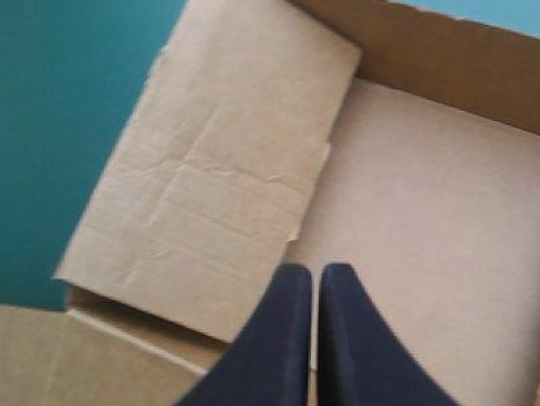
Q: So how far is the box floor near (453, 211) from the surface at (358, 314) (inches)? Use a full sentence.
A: Between the box floor near (453, 211) and the surface at (358, 314), the distance is 12 inches.
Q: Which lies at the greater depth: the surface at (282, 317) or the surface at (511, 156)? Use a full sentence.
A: Comparing the surface at (511, 156) and the surface at (282, 317), the more distant object is the surface at (511, 156).
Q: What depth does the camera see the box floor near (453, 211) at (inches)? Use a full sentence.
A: The camera sees the box floor near (453, 211) at a depth of 15 inches.
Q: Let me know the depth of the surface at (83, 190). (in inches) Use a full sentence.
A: Measured from the camera, the surface at (83, 190) is 17 inches away.
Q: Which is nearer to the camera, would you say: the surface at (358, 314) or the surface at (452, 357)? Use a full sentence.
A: Of the surface at (452, 357) and the surface at (358, 314), the one nearer the lens is the surface at (358, 314).
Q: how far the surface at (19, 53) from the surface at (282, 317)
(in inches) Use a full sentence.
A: The surface at (19, 53) and the surface at (282, 317) are 17 inches apart.
